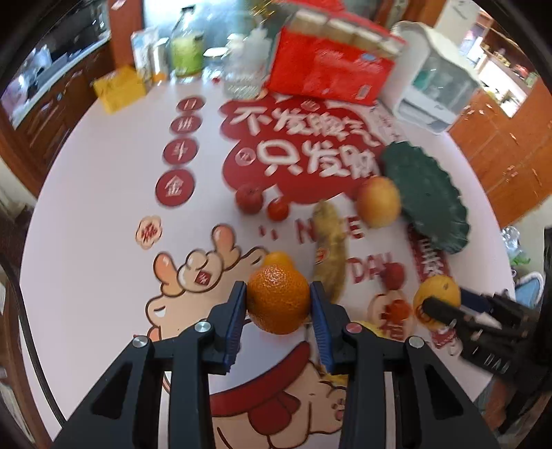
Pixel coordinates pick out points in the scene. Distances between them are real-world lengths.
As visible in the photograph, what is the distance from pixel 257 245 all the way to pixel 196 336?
0.560 ft

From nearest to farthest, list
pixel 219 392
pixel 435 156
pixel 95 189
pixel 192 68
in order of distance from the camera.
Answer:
pixel 219 392 → pixel 95 189 → pixel 192 68 → pixel 435 156

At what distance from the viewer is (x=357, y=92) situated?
0.384 metres

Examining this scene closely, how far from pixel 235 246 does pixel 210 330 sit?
0.162 meters

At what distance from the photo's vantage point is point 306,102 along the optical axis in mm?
380

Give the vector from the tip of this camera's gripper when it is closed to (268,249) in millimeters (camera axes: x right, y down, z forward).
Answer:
(-7, -18, 105)

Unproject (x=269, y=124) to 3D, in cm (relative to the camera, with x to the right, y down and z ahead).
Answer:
(-0.9, -18.5, 32.6)

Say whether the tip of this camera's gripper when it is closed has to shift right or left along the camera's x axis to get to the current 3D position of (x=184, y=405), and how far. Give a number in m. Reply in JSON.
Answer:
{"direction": "left", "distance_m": 0.023}

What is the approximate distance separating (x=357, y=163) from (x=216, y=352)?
346mm

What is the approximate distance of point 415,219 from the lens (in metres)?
0.274

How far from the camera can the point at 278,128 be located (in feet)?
1.068

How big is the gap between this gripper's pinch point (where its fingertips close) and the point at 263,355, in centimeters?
10.5

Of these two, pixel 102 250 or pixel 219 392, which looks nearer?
pixel 219 392

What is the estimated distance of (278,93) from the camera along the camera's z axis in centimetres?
37.9

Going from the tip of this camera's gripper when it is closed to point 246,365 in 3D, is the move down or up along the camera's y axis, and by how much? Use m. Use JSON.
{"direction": "down", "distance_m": 0.096}

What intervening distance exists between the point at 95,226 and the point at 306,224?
0.916 feet

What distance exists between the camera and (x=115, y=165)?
0.245 m

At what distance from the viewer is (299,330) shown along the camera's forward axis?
0.205 meters

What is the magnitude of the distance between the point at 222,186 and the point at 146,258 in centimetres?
12.8

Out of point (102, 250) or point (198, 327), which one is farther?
point (102, 250)

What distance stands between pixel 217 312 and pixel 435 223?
379mm

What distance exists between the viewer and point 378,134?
384mm

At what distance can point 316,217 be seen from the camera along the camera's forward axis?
9.63 inches

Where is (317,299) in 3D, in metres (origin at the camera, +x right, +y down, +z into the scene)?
(0.021, 0.032, 0.100)

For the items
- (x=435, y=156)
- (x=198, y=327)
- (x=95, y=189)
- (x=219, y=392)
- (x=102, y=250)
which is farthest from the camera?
(x=435, y=156)

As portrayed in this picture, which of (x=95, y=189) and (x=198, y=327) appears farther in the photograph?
(x=95, y=189)

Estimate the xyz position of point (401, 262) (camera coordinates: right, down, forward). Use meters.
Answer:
(0.179, 0.040, 0.261)
